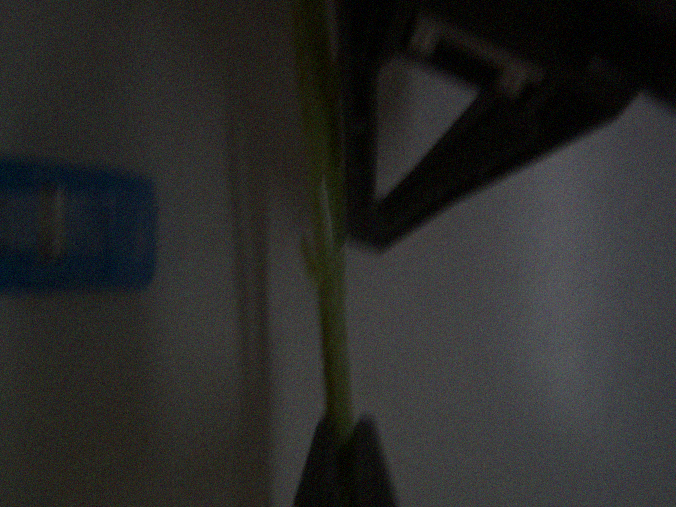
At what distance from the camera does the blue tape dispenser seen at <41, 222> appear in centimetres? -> 12.0 cm.
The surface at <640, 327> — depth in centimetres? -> That's 13.8 cm.
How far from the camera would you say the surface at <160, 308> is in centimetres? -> 15.9 cm or so.
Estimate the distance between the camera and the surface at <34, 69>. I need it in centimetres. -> Roughly 16.6 cm.
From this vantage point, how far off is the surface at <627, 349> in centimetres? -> 13.9 cm from the camera.
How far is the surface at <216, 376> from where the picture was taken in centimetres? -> The depth is 15.7 cm.
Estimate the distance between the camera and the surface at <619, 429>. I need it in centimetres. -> Looks like 13.9 cm.
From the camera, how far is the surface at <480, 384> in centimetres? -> Its depth is about 14.5 cm.
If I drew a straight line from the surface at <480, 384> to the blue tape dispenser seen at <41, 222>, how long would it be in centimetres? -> They're about 19.0 cm apart.
